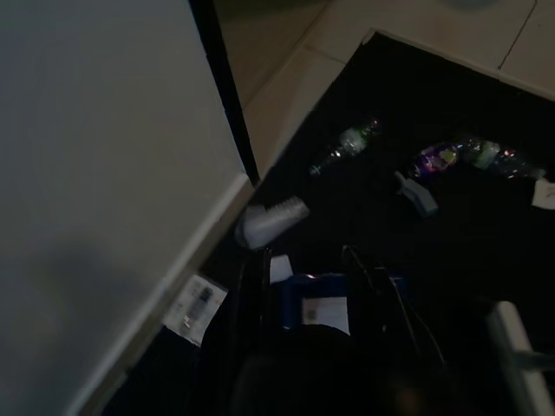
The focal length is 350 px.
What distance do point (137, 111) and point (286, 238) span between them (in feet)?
1.523

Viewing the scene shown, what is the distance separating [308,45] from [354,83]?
18.7 centimetres

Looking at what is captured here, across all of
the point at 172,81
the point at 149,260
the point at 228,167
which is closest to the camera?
the point at 172,81

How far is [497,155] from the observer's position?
0.767 metres

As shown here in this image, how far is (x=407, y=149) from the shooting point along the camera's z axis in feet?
2.763

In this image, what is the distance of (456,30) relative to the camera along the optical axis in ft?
3.190

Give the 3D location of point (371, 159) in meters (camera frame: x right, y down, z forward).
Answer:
(0.222, -0.119, 0.840)

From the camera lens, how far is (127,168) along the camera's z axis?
0.437 meters

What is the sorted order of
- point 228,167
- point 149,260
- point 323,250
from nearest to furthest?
1. point 149,260
2. point 228,167
3. point 323,250

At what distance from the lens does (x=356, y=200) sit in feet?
2.643

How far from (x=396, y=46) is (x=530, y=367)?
809 mm

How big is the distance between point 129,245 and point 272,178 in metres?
0.400

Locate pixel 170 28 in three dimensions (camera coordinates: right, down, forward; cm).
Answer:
(-11.4, -19.3, 37.7)

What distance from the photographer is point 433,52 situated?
948 millimetres

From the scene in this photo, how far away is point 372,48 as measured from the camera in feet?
3.176

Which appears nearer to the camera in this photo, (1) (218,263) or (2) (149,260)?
(2) (149,260)

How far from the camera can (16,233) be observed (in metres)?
0.350

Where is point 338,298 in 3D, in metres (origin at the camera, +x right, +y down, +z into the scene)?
(0.127, 0.187, 0.741)

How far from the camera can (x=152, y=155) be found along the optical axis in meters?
0.465

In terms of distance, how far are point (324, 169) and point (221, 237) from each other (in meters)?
0.285

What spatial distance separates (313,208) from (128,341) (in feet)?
1.511

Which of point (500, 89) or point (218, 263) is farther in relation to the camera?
point (500, 89)

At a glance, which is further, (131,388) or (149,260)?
(131,388)
